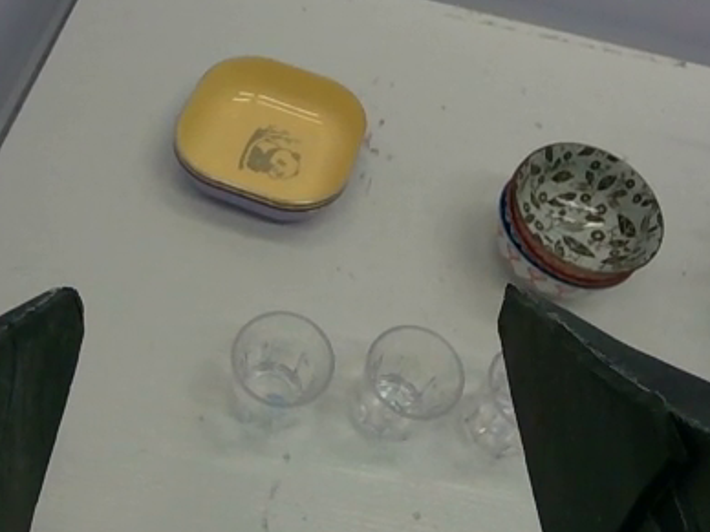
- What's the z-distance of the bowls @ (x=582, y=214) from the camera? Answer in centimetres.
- around 58 cm
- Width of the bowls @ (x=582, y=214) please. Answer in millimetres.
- around 124 mm
